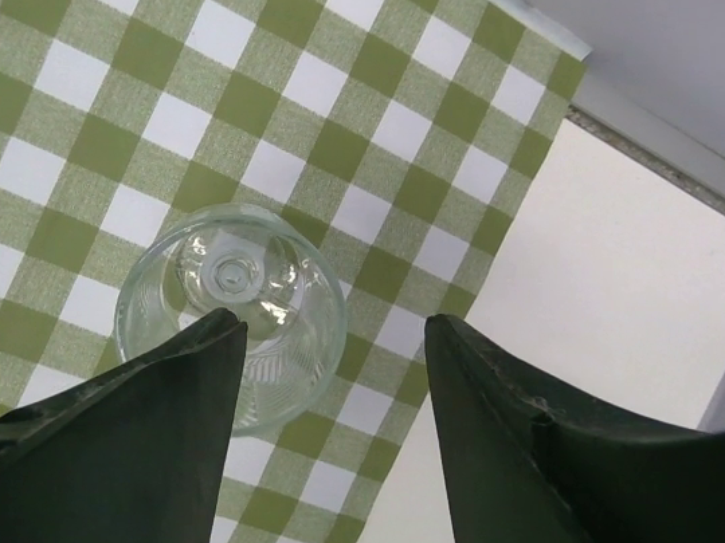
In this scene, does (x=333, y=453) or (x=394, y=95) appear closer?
(x=394, y=95)

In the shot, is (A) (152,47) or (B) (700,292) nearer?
(A) (152,47)

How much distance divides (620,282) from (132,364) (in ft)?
0.982

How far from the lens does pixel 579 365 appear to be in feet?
1.063

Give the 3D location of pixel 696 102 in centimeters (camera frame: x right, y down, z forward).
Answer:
(18.9, -9.6, 30.0)

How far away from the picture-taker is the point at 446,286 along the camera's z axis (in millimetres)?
292

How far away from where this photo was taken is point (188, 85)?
0.787ft

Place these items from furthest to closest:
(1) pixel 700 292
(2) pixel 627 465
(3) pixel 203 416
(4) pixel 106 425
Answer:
(1) pixel 700 292 > (3) pixel 203 416 > (4) pixel 106 425 > (2) pixel 627 465

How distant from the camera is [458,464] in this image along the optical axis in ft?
0.366

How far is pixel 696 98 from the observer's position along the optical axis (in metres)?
0.296

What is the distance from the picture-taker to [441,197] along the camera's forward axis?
0.282 m

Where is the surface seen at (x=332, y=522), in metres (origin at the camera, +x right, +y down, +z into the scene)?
(-0.017, 0.141, 0.300)

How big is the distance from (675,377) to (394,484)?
194mm

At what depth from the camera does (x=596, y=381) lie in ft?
1.081

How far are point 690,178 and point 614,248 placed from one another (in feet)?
0.223

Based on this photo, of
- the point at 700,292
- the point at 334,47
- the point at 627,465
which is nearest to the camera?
the point at 627,465

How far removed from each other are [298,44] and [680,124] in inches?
9.20

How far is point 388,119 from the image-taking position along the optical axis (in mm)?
267

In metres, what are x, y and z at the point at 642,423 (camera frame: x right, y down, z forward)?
(0.037, 0.020, 0.072)

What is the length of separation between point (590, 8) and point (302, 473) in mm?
282

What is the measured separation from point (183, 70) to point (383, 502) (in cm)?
25.5

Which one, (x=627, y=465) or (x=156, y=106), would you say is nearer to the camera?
(x=627, y=465)

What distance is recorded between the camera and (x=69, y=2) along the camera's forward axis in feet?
0.726
